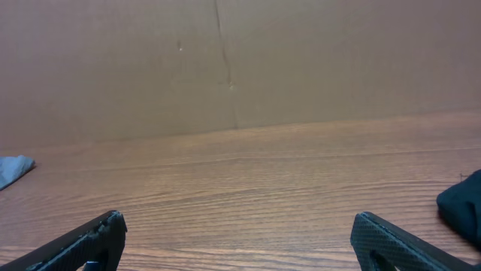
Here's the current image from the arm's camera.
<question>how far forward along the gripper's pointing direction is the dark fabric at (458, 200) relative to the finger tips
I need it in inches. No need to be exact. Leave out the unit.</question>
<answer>6</answer>
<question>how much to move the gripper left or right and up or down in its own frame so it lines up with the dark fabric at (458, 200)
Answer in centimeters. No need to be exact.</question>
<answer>26 right / 12 down</answer>
